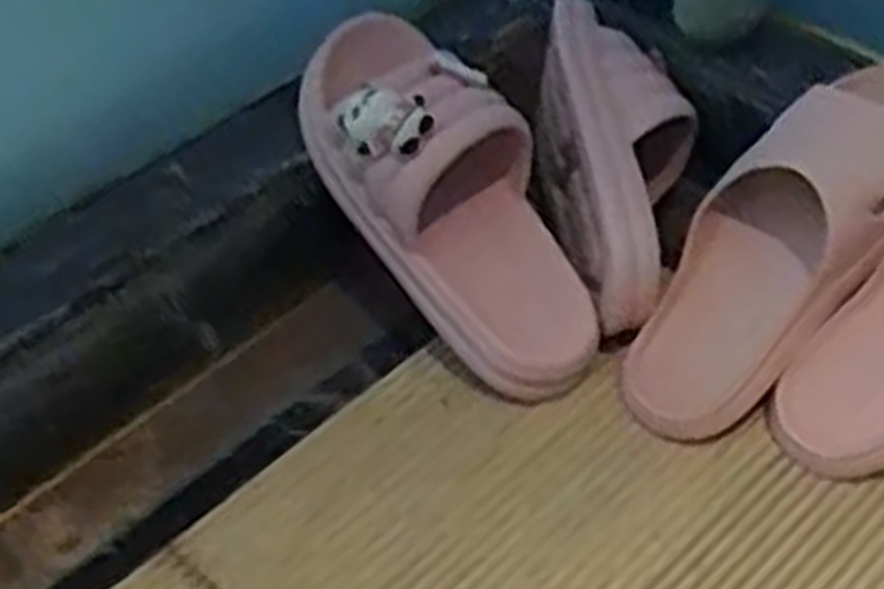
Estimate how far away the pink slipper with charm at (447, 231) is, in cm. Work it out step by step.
Endpoints: (325, 37), (585, 373)
Actual size: about 24.5 cm
Size in the image = sqrt((585 - 325)^2 + (373 - 37)^2) = 425 px
Focal length: about 1260 px
Depth = focal length * actual size / size in the image = 1260 * 24.5 / 425 = 72.6 cm
